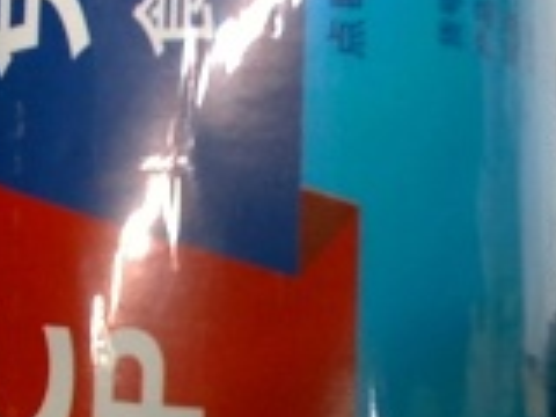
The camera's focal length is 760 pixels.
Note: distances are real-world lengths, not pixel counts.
how far between the spot at pixel (401, 394) and the spot at pixel (36, 304)
3.0 centimeters
Estimate how far from the lens the spot at pixel (401, 394) is.
6.1 centimeters
Find the depth of the spot at pixel (36, 304).
6.1 centimeters
